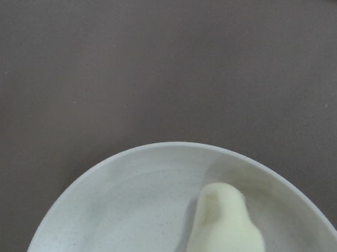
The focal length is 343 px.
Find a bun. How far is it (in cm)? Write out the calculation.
Position in the image: (225, 242)
Edge pixels: (190, 234), (261, 234)
Span in pixels = 261 − 190 = 71 px
Real span ≈ 4.4 cm
Distance = focal length × real span ÷ span in pixels = 343 × 4.4 ÷ 71 = 21.3 cm
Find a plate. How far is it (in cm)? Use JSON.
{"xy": [110, 227], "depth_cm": 24.1}
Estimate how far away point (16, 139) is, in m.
0.30
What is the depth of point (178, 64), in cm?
28.4
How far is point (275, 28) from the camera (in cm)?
27.3
